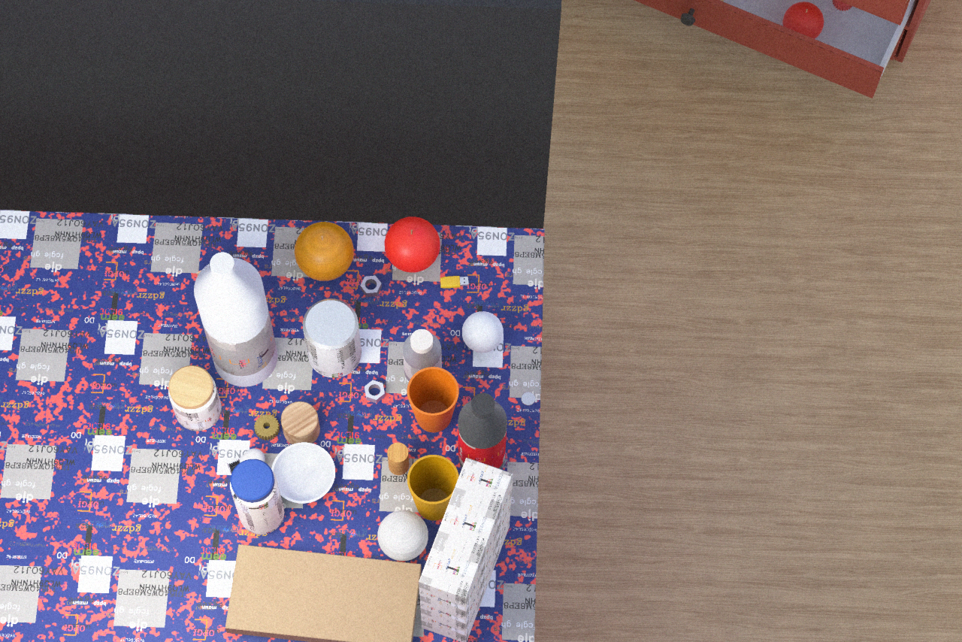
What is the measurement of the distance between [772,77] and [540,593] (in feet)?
3.620

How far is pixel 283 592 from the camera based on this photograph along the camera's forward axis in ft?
9.031

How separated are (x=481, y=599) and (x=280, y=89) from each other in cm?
84.7

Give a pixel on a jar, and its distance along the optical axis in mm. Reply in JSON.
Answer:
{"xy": [257, 496], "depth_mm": 2676}

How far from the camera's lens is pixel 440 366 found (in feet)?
9.394

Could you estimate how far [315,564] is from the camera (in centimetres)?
276.7

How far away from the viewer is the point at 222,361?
9.255ft

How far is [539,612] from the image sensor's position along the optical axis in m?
3.592

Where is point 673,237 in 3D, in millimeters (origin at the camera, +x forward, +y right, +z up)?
(3868, 352, 152)

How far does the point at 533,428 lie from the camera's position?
2871mm

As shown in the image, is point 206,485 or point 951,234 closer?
point 206,485

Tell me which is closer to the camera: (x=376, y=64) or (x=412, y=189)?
(x=376, y=64)

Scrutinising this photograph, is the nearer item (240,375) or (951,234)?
(240,375)

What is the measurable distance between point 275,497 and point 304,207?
0.879 m

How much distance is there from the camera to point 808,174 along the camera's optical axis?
392.1 centimetres

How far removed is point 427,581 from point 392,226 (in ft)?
1.899

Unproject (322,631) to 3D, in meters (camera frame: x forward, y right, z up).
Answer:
(2.733, -0.205, -0.401)

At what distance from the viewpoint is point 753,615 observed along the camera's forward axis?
359.3cm
